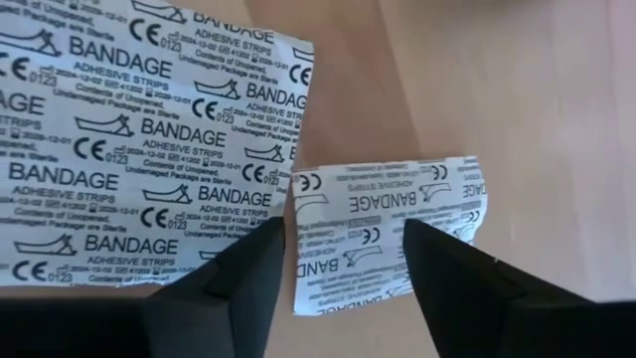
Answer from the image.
Is point (x=330, y=282) set back farther from the camera than point (x=143, y=64)?
Answer:
Yes.
how much further is point (x=451, y=83) than point (x=195, y=305) from the cam
Answer:
87 millimetres.
Tell me which of point (x=63, y=51) and point (x=441, y=40) sits nearer to the lens.
Answer:
Point (x=63, y=51).
What's the 3D distance point (x=441, y=40) to point (x=195, y=305)?
Answer:
129 millimetres.
